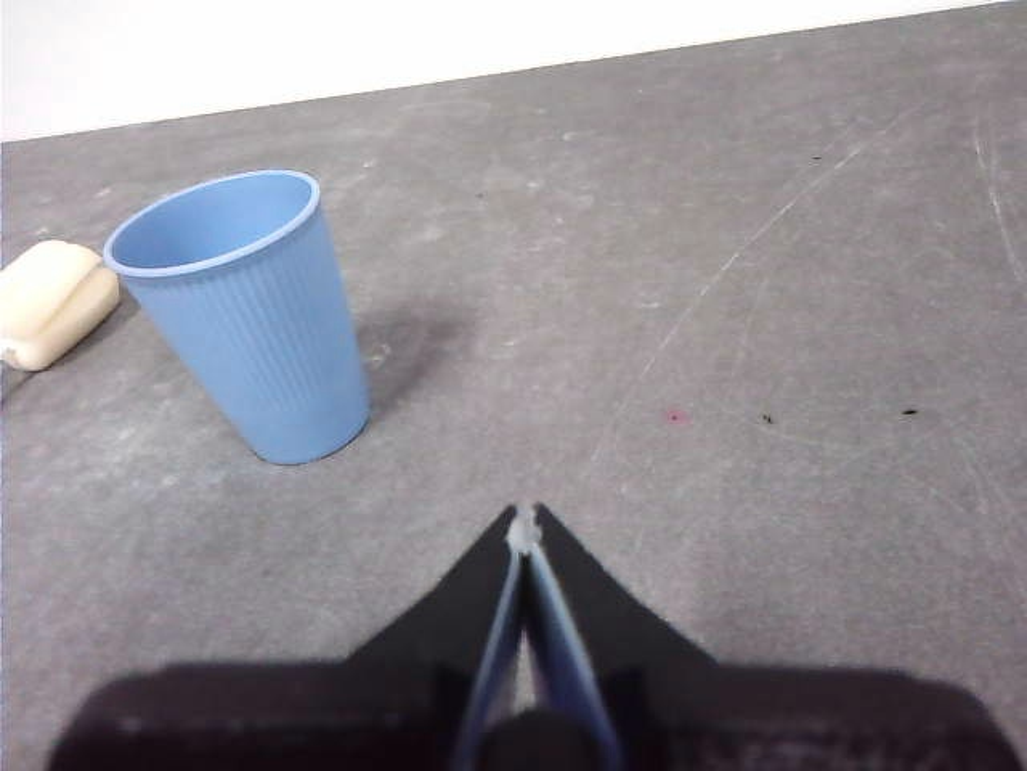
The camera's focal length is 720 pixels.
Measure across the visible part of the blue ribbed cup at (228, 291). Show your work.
Actual span ≈ 12.0 cm
Edge pixels: (201, 185), (273, 461)
Span in pixels = √((273 − 201)² + (461 − 185)²) = 285 px
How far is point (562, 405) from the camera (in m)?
0.32
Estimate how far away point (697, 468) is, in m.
0.28
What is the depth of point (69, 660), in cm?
25.6
